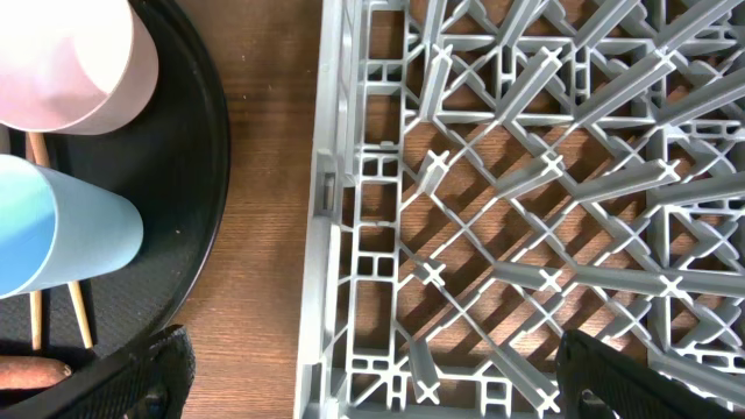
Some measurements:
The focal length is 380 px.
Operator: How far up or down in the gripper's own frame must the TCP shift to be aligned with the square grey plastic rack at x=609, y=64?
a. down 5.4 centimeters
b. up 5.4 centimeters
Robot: b
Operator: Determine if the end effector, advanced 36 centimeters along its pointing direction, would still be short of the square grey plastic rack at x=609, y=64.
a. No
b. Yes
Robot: a
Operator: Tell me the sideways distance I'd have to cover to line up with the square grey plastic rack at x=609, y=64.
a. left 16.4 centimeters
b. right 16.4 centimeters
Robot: b
